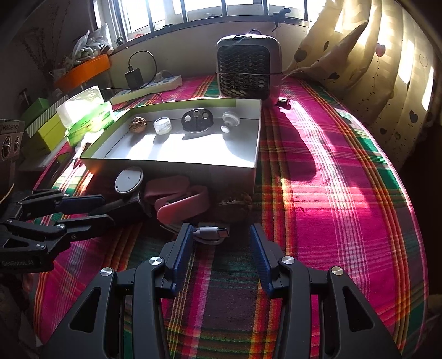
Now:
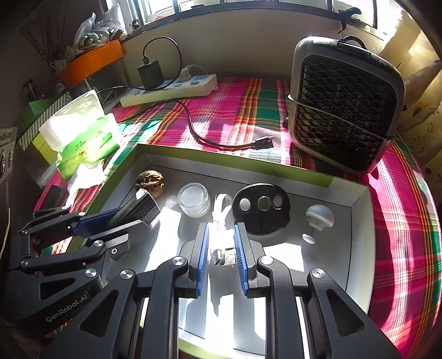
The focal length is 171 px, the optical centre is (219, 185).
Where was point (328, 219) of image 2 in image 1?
[236, 117]
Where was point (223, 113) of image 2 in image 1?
[183, 95]
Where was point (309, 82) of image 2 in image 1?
[221, 60]
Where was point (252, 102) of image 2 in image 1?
[204, 88]
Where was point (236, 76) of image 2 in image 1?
[197, 76]
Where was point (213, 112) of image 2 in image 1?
[177, 96]
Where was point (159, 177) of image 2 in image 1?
[143, 119]
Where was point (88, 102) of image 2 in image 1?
[93, 93]
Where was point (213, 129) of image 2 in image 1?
hidden
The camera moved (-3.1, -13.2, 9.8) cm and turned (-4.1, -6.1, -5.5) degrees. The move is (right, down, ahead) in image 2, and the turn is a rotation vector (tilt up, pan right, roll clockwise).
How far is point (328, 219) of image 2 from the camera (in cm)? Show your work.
Match in image 1: (236, 117)
Lens distortion: too large to triangulate
Depth by eye ≈ 10.7 cm
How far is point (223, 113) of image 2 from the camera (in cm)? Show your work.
Match in image 1: (183, 95)
Lens distortion: too large to triangulate
Depth by eye ≈ 25.3 cm
